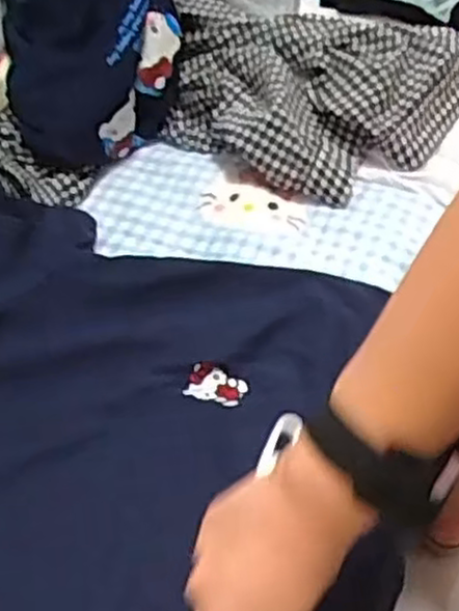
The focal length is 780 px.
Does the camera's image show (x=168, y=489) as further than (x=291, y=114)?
No

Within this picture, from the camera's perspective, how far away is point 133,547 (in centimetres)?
50.5

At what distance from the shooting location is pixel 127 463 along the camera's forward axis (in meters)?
0.55

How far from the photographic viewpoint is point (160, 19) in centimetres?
76.3

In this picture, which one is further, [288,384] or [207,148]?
[207,148]

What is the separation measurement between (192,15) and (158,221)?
24.7cm

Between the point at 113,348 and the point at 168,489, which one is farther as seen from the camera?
the point at 113,348

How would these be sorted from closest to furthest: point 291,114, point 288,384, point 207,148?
point 288,384 < point 291,114 < point 207,148

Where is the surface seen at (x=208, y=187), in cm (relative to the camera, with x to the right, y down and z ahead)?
(-1.9, -11.0, 74.6)

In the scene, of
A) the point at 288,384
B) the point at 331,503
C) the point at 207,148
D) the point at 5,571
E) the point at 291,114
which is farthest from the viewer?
the point at 207,148

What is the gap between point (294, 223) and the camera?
702mm

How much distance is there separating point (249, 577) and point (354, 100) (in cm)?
49.0

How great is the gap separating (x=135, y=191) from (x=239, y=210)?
0.11 metres

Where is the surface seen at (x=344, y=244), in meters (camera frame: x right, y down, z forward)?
(0.102, -0.054, 0.687)

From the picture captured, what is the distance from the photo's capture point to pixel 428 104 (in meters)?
0.75

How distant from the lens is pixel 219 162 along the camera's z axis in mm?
772

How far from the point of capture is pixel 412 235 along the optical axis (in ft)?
2.29

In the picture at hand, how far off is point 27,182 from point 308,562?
47.9cm

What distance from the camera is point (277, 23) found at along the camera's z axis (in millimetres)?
803

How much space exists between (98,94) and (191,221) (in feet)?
0.47

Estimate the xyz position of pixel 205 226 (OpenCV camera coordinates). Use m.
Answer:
(-0.021, -0.070, 0.712)

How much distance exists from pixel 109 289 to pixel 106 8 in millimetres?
275

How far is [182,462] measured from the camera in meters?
0.54
